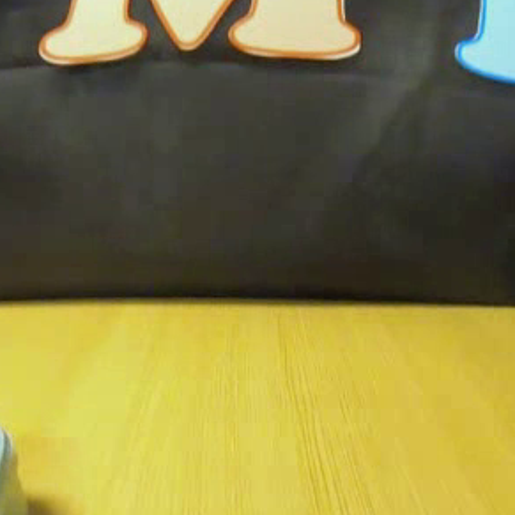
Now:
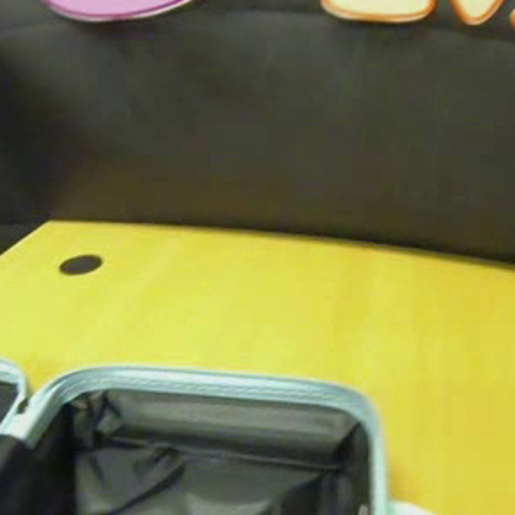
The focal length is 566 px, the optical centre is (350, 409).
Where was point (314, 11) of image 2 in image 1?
[36, 62]
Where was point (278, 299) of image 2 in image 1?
[8, 358]
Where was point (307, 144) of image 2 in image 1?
[39, 200]
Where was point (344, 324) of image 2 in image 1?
[64, 374]
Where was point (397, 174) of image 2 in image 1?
[129, 218]
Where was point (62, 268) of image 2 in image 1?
out of view
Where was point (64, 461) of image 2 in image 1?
out of view
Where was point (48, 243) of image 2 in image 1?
out of view
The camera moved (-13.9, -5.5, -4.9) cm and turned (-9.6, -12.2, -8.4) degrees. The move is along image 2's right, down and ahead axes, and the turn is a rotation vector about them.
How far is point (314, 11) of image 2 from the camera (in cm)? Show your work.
Match in image 1: (36, 62)
Lens distortion: too large to triangulate
Depth ≈ 45.7 cm
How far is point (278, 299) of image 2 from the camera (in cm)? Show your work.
Match in image 1: (8, 358)
Lens distortion: too large to triangulate
Depth ≈ 57.9 cm
